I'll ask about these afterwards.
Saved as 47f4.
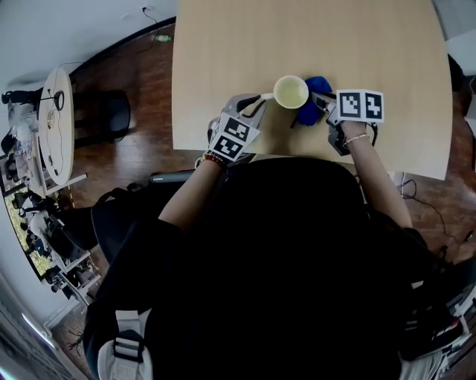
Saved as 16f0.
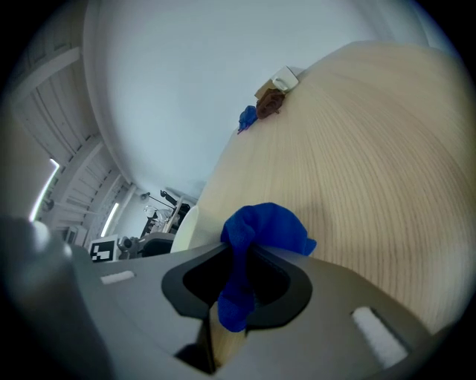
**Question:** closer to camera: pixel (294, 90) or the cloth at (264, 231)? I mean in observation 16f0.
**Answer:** the cloth at (264, 231)

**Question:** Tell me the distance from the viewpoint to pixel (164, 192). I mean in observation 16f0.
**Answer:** 104.7 in

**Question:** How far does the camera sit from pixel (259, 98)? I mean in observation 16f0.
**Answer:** 20.1 in

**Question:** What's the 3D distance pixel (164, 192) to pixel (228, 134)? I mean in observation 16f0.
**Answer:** 103.0 in

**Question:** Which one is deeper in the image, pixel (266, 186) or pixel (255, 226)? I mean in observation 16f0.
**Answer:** pixel (266, 186)

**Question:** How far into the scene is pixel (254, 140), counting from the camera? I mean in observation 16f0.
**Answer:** 14.6 in

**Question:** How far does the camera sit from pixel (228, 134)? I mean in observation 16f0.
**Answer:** 36.4 in

